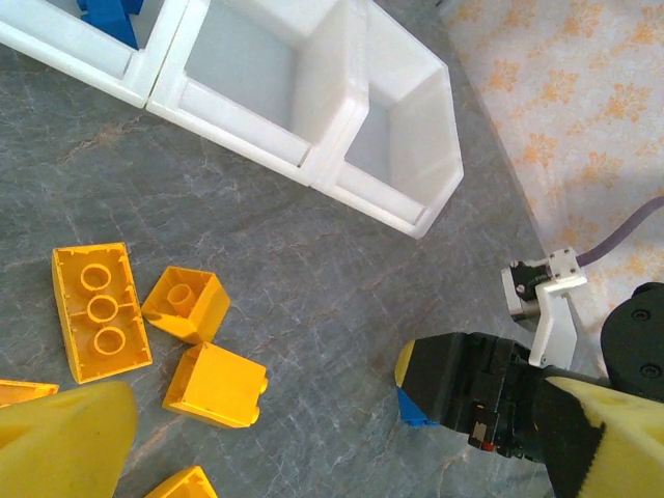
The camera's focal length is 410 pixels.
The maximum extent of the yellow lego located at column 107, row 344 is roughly 2.5 inches.
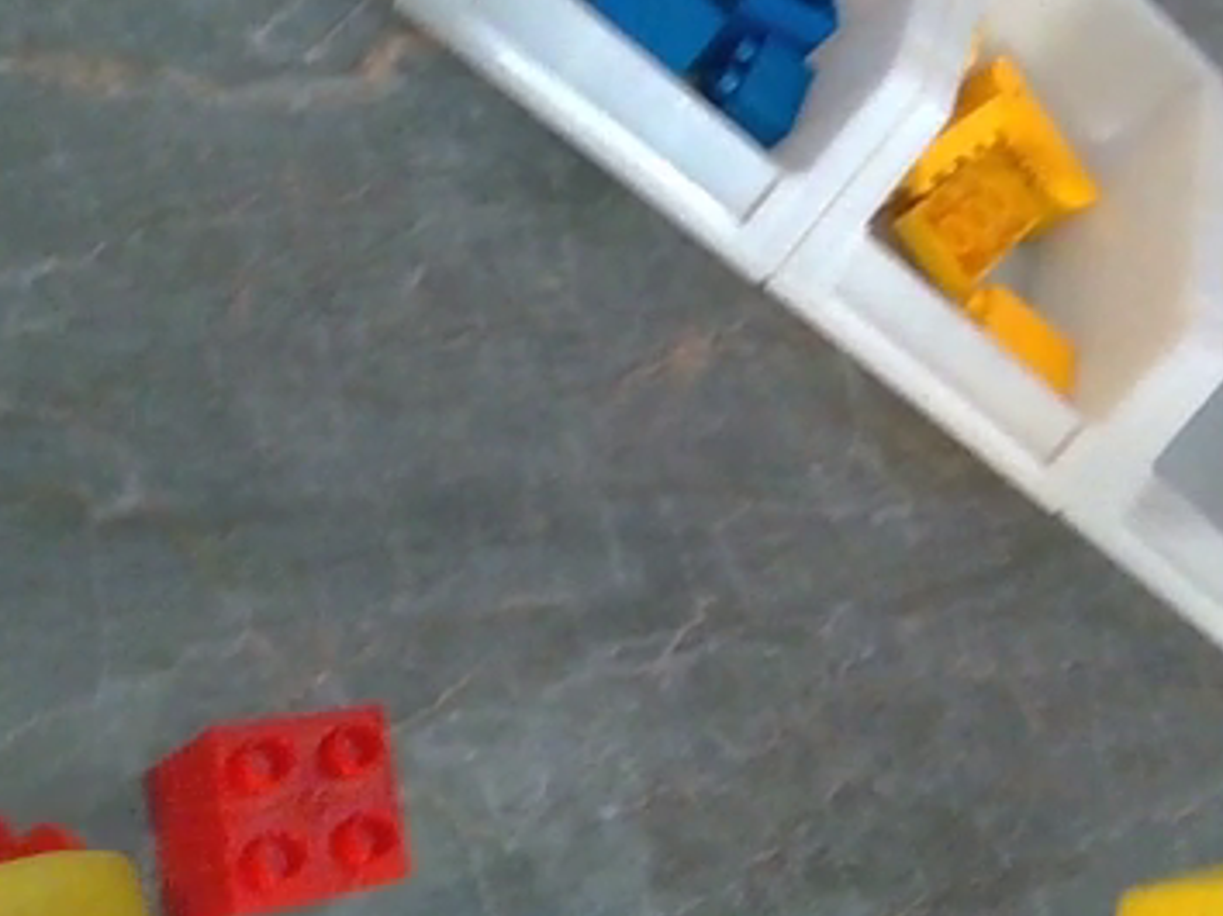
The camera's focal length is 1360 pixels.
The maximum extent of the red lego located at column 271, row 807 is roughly 1.8 inches.
